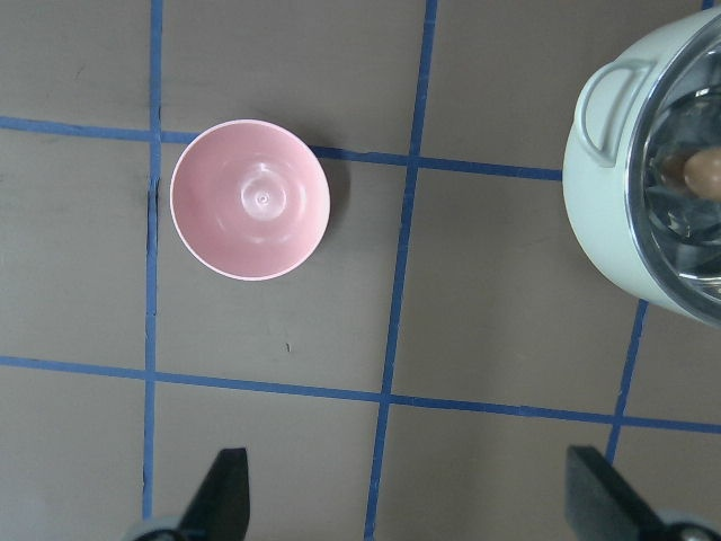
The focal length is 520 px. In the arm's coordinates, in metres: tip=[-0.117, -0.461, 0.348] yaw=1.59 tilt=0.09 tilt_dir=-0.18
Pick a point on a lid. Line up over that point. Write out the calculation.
Lid: at (674, 160)
Where the gripper would land: (382, 263)
Offset right in the image ~ 0.243 m
Offset up in the image ~ 0.093 m
Image right, in the arm's axes = (cos(yaw), sin(yaw)) = (cos(1.59), sin(1.59)) = (-0.019, 1.000)
Image up, in the arm's axes = (-sin(yaw), cos(yaw)) = (-1.000, -0.019)
Move = offset right * image right + offset up * image up = 0.243 * (-0.019, 1.000) + 0.093 * (-1.000, -0.019) = (-0.098, 0.241) m
Target = tip + move = (-0.117, -0.461) + (-0.098, 0.241) = (-0.215, -0.220) m
Distance to move = sqrt((-0.098)**2 + 0.241**2) = 0.260 m
Lined up to begin with (within 0.02 m)? 0.260 >= 0.02, so no
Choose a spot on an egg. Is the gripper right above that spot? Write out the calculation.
Egg: at (702, 169)
Where the gripper would land: (382, 263)
Offset right in the image ~ 0.260 m
Offset up in the image ~ 0.086 m
Image right, in the arm's axes = (cos(yaw), sin(yaw)) = (cos(1.59), sin(1.59)) = (-0.019, 1.000)
Image up, in the arm's axes = (-sin(yaw), cos(yaw)) = (-1.000, -0.019)
Move = offset right * image right + offset up * image up = 0.260 * (-0.019, 1.000) + 0.086 * (-1.000, -0.019) = (-0.091, 0.258) m
Target = tip + move = (-0.117, -0.461) + (-0.091, 0.258) = (-0.208, -0.203) m
Distance to move = sqrt((-0.091)**2 + 0.258**2) = 0.274 m
Lined up (within 0.02 m)? 0.274 >= 0.02, so no
